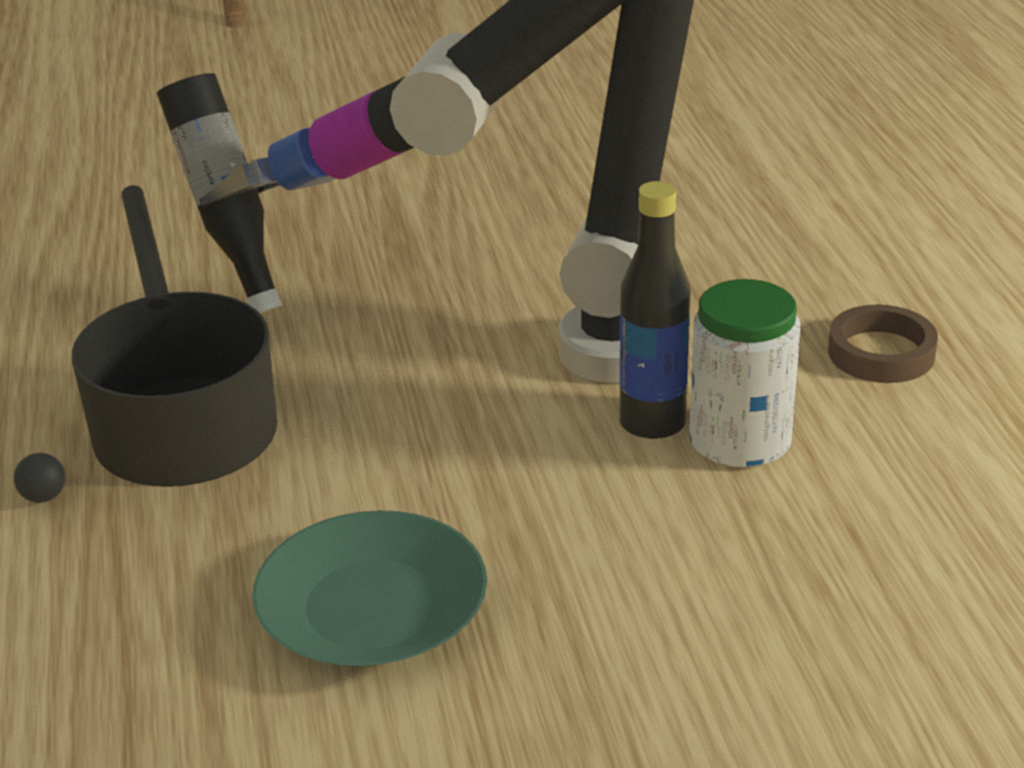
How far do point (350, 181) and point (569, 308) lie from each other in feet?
1.214

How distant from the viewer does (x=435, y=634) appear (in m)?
1.289

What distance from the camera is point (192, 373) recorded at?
159.9cm

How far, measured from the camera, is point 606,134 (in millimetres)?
1466

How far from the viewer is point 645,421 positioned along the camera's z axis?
4.917 feet

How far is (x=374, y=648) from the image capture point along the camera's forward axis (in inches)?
50.83

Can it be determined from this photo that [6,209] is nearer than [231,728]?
No

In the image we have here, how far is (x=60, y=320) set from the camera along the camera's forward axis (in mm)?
1701

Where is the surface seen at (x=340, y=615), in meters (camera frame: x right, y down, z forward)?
(-0.133, 0.179, 1.323)

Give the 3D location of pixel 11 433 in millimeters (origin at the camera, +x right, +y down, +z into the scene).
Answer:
(-452, 45, 1543)

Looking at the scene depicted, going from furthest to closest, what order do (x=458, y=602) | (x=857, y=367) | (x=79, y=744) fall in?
(x=857, y=367)
(x=458, y=602)
(x=79, y=744)

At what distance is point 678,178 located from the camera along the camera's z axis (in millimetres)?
1911

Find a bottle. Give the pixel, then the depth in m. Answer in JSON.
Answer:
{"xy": [208, 168], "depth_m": 1.621}

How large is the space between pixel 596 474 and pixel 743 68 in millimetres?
859

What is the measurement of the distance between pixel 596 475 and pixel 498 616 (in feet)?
0.638

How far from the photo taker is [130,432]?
1.442 meters

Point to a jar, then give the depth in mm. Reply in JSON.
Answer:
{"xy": [744, 372], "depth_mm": 1407}

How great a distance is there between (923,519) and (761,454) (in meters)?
0.145

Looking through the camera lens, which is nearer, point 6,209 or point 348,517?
point 348,517
